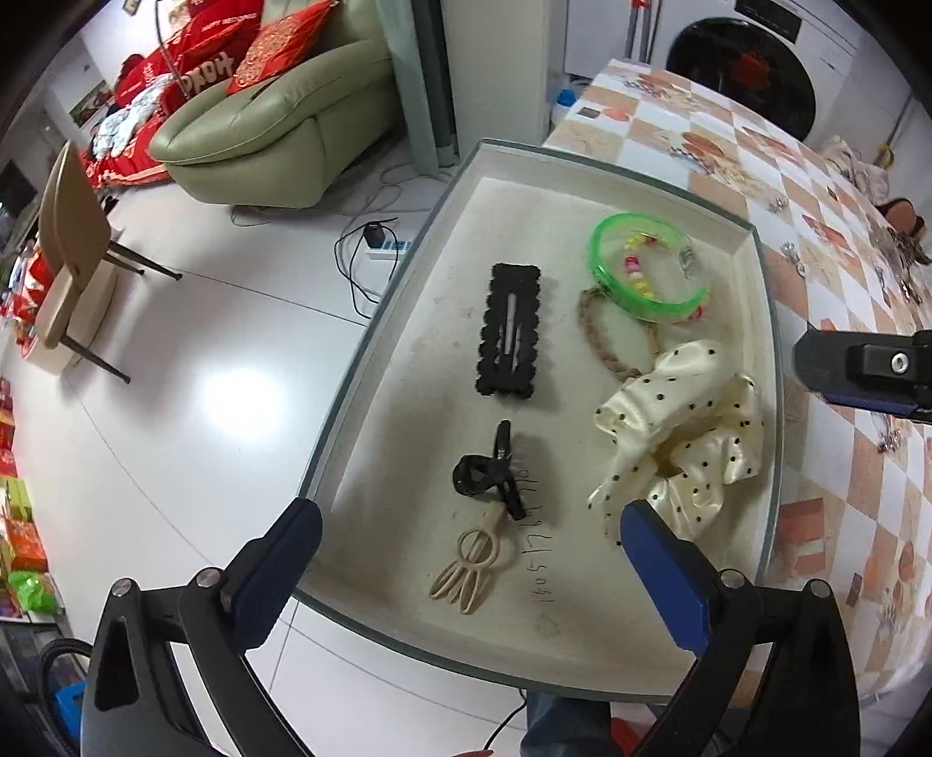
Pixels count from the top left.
[request] If the photo were rotated 90 degrees clockwise, which would be further right: the beige clip at column 472, row 562 or the black scalloped hair clip at column 510, row 332?
[reply] the black scalloped hair clip
[request] If a loop walks image rows from top to bottom, which of the beige clip at column 472, row 562 or the black scalloped hair clip at column 510, row 332 does it hit last?
[reply] the beige clip
